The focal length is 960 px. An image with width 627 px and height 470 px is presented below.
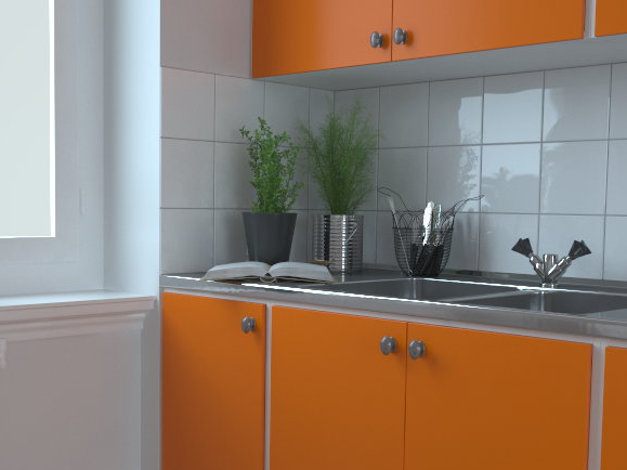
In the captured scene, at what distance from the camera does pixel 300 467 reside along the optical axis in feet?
7.23

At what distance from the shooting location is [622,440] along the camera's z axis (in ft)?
5.40

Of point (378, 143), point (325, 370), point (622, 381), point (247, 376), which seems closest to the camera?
point (622, 381)

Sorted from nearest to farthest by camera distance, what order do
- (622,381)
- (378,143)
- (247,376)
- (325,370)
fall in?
(622,381), (325,370), (247,376), (378,143)

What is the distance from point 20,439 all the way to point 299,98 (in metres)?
1.27

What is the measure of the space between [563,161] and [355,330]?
784 millimetres

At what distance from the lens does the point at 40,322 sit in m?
2.39

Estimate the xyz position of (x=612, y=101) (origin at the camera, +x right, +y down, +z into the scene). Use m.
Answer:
(0.73, -0.33, 2.38)

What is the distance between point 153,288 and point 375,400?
0.82 metres

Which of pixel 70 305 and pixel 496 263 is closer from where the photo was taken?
pixel 70 305

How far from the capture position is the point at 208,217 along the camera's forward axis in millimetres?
2683

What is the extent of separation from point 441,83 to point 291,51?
44 centimetres

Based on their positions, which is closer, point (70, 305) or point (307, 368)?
point (307, 368)

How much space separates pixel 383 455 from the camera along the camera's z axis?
2025 millimetres

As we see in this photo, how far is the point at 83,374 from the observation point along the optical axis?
2.51m

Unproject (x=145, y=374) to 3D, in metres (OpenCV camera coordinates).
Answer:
(-0.46, 0.38, 2.62)

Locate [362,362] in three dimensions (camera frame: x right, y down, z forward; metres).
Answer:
(0.11, 0.28, 2.07)

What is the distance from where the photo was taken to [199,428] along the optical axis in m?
2.46

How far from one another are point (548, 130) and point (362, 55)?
52 centimetres

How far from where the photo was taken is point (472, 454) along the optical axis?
1.86 meters

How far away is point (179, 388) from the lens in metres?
2.52

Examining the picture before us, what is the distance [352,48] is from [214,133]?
467mm

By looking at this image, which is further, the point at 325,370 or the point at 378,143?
the point at 378,143
